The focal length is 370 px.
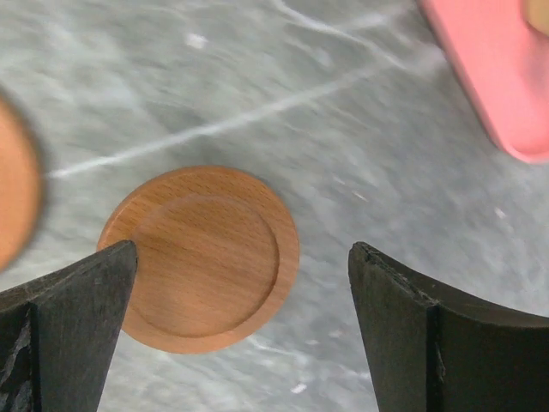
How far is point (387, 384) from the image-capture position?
0.11 meters

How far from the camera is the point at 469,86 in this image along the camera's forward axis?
0.18m

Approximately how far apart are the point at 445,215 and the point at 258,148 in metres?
0.11

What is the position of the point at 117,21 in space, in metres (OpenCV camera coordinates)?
(-0.057, -0.067, 0.130)

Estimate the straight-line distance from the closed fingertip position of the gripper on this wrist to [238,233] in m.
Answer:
0.009

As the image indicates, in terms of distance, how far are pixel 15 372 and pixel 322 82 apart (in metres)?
0.14

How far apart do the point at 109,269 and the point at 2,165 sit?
56 mm

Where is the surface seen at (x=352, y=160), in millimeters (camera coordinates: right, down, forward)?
(36, -22, 179)

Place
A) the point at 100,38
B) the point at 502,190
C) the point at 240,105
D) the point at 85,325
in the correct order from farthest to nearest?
1. the point at 502,190
2. the point at 240,105
3. the point at 100,38
4. the point at 85,325

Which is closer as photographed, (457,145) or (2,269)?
(2,269)

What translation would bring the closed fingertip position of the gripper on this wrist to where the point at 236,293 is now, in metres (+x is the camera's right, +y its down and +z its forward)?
(-0.004, 0.021, 0.018)

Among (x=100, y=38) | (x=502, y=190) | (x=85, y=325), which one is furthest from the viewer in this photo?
(x=502, y=190)

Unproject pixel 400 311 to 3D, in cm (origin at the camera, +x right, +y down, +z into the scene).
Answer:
(3.2, 2.7, 9.8)

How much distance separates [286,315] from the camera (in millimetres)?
194

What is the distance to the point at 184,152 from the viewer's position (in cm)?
15.2

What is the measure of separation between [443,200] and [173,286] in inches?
5.78

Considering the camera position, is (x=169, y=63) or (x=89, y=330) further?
(x=169, y=63)

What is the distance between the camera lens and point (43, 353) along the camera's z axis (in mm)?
84

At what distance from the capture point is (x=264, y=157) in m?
0.16

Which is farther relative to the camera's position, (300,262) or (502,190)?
(502,190)

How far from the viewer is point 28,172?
0.13 metres

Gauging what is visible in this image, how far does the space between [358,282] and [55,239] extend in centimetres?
12.0

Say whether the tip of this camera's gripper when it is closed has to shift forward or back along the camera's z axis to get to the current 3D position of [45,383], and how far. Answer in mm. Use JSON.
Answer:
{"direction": "back", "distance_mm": 64}

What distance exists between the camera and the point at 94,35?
0.13 meters

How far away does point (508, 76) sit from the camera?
0.19 metres

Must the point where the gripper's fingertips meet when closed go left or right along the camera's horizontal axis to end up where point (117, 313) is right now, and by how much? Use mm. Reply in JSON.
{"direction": "left", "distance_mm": 43}

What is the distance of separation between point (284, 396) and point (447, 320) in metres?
0.16
